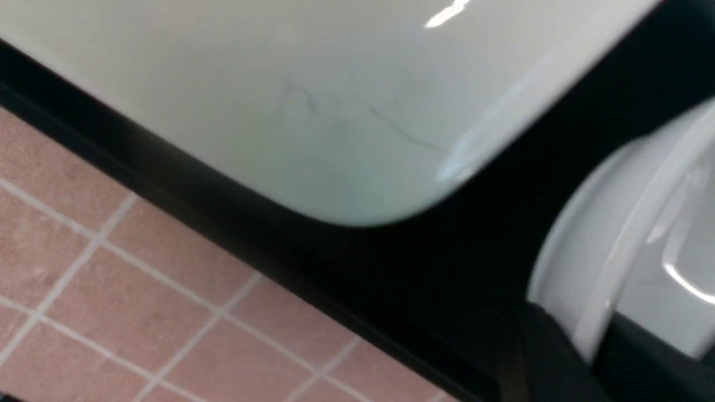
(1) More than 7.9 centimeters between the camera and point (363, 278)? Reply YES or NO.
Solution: YES
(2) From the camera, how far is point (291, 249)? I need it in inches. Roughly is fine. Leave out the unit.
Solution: 7
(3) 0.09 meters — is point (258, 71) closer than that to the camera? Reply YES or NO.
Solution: NO
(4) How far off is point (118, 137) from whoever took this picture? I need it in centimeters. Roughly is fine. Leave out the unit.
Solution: 14
